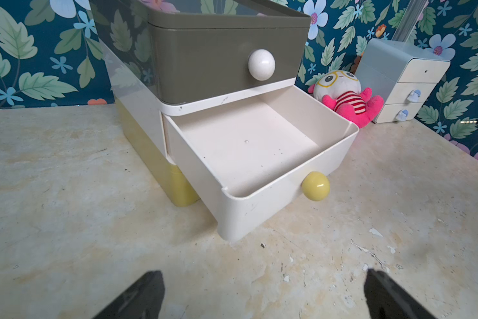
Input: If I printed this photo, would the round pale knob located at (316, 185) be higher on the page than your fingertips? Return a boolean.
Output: true
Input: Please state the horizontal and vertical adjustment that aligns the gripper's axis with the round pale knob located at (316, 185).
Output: 4.9 centimeters right / 3.5 centimeters down
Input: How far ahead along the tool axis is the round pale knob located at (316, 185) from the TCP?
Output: 12.4 centimeters
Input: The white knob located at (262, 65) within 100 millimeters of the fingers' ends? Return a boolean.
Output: false
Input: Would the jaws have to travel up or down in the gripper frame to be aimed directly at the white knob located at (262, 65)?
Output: up
